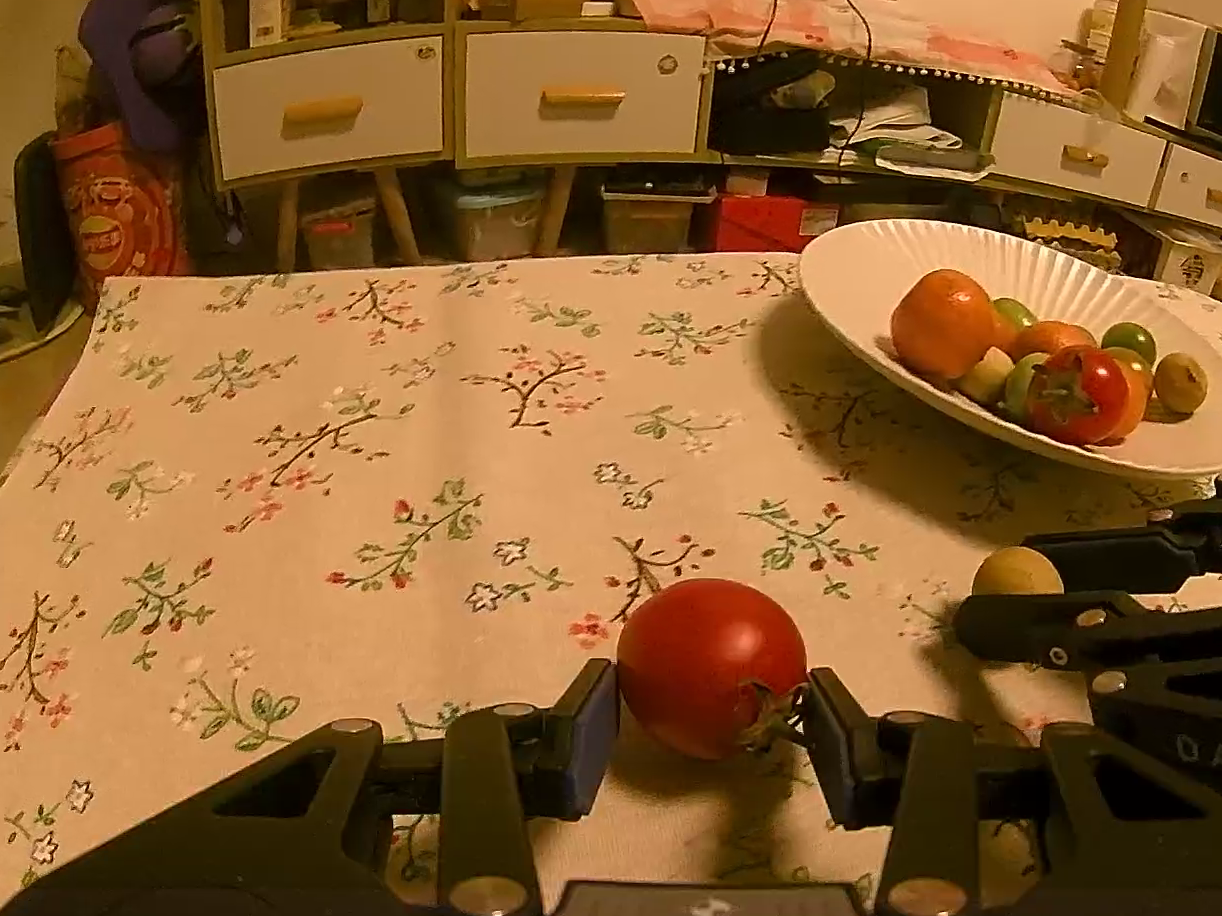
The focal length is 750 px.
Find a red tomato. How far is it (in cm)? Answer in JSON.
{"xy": [707, 653], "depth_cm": 14.0}
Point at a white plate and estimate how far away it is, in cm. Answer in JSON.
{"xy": [857, 274], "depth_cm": 32.1}
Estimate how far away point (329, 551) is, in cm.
20.0
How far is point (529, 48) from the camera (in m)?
0.909
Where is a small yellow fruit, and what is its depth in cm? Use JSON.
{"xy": [1018, 572], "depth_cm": 19.3}
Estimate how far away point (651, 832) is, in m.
0.152
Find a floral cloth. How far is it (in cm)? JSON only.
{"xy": [290, 504], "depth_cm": 21.2}
